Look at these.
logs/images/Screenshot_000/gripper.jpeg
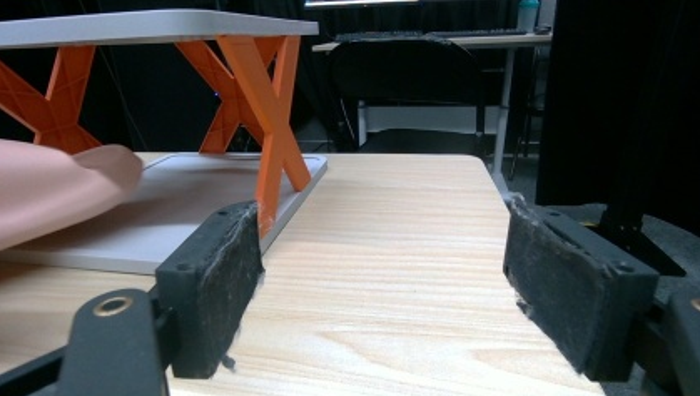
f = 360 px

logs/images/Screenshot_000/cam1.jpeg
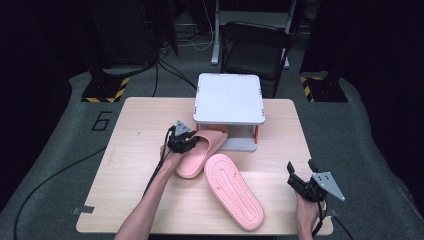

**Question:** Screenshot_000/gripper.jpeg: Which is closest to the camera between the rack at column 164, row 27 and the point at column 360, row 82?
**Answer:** rack at column 164, row 27

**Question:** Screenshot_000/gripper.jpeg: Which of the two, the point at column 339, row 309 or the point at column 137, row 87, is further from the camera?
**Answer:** point at column 137, row 87

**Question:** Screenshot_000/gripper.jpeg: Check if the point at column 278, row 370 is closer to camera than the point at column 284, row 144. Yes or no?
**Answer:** Yes

